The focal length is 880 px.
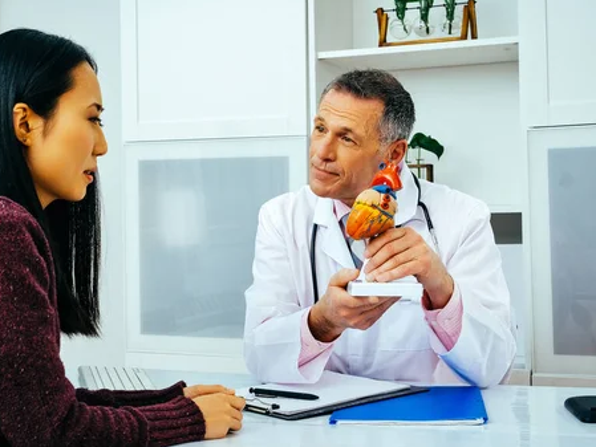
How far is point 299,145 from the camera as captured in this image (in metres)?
2.77

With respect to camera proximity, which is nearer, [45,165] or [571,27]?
[45,165]

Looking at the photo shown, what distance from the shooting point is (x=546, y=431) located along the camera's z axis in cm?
128

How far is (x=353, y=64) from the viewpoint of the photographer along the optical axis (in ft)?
9.60

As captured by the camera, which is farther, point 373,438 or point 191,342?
point 191,342

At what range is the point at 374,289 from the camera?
1433mm

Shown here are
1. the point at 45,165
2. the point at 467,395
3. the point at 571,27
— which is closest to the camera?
the point at 45,165

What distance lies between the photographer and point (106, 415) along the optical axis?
3.75 ft

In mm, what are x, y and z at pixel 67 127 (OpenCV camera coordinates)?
(-319, -132, 1207)

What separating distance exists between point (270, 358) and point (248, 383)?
63 millimetres

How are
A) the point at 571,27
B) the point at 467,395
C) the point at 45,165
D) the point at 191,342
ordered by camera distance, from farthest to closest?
the point at 191,342, the point at 571,27, the point at 467,395, the point at 45,165

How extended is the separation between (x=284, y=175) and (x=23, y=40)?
1640 millimetres

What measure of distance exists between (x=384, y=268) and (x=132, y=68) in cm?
172

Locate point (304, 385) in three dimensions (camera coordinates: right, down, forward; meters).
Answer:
(0.01, 0.29, 1.61)

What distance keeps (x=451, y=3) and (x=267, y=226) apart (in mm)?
1143

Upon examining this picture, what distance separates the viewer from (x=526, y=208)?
2.59 meters

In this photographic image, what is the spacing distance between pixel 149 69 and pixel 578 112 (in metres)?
1.37

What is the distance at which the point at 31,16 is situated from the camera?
3.48m

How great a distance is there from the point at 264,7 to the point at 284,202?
935 millimetres

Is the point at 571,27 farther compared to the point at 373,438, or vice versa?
the point at 571,27

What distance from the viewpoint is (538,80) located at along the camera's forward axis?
8.36 feet

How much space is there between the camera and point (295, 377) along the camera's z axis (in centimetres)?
165

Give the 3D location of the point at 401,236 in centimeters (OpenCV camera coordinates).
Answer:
(18, 2, 152)
